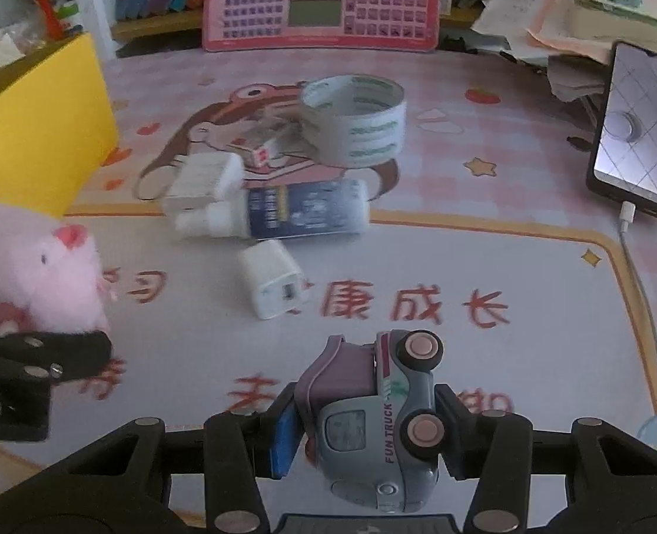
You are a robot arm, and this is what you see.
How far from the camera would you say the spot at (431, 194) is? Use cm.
29.6
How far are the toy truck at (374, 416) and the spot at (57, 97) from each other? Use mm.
340
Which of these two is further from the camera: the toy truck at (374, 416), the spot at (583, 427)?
toy truck at (374, 416)
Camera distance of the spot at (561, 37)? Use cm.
32.6
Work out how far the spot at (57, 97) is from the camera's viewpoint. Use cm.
28.5
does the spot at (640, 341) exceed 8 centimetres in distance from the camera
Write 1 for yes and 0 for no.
1
